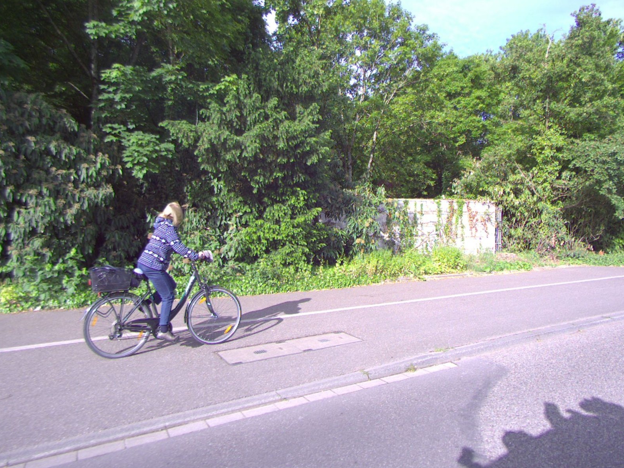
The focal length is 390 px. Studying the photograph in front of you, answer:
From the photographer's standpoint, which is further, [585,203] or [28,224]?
[585,203]

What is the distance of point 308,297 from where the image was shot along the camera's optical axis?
25.3 feet

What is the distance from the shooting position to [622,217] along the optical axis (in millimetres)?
19145

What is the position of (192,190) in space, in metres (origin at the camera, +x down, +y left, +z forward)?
(-0.97, 2.81, 9.03)

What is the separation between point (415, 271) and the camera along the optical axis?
412 inches

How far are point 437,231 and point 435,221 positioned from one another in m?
0.49

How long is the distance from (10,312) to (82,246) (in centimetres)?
184

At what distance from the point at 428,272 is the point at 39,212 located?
919 centimetres

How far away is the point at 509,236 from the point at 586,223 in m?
3.21

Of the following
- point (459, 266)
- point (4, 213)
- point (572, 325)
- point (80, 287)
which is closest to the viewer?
point (80, 287)

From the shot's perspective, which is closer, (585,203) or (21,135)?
(21,135)

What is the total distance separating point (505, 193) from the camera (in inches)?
760

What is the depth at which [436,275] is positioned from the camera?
10.7 m

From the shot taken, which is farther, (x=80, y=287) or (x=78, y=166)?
(x=78, y=166)

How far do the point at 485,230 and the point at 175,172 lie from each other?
15.0 metres

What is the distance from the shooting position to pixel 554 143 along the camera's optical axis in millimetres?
18396

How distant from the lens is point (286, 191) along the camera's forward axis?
346 inches

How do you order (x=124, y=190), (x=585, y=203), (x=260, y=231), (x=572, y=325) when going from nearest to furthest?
(x=572, y=325), (x=260, y=231), (x=124, y=190), (x=585, y=203)

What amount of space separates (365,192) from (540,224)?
38.7 feet

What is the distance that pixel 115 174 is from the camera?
771cm

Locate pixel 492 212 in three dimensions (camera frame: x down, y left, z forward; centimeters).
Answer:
(-97, -862, 1874)

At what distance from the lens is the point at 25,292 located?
20.0ft

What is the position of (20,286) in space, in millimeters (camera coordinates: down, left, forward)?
(872, 4998, 6486)
